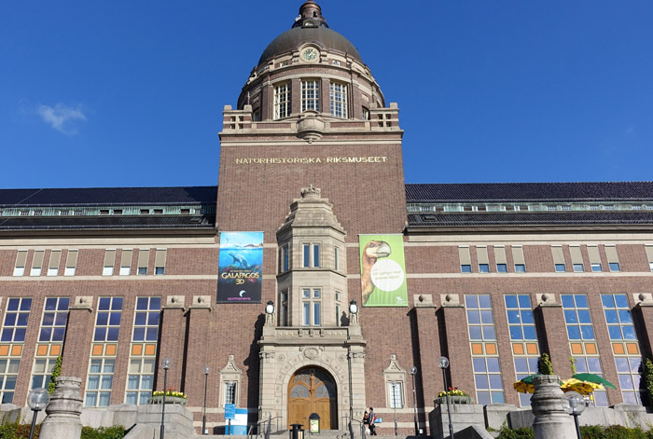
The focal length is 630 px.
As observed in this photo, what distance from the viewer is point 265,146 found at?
137ft

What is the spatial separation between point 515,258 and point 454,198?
317 inches

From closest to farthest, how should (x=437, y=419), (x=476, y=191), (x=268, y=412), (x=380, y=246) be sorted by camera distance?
1. (x=437, y=419)
2. (x=268, y=412)
3. (x=380, y=246)
4. (x=476, y=191)

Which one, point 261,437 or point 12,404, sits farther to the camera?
point 12,404

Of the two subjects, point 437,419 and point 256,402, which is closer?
point 437,419

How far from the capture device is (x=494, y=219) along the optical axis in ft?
137

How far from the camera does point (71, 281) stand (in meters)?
37.6

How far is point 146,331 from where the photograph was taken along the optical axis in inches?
1426

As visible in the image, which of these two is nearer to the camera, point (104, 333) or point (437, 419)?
point (437, 419)

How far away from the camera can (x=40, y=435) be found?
15537 millimetres

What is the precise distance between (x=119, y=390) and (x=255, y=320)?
27.4 ft

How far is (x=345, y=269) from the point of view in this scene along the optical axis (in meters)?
37.7

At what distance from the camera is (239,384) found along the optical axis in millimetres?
34330

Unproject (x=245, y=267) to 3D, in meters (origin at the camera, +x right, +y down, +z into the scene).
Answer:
(-4.83, 2.90, 37.59)

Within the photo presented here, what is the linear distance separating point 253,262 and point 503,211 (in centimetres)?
1762

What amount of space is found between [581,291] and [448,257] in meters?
7.92

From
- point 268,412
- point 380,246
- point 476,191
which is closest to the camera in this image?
point 268,412

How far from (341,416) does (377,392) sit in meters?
2.72

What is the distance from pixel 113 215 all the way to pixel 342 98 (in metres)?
18.8

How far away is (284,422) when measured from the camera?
32539 millimetres

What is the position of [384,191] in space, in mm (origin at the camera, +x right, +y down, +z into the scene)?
(3704, -1787, 40201)

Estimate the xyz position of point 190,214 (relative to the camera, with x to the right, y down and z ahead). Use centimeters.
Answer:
(-921, -32, 4247)

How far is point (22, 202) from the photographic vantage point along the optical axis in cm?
4483
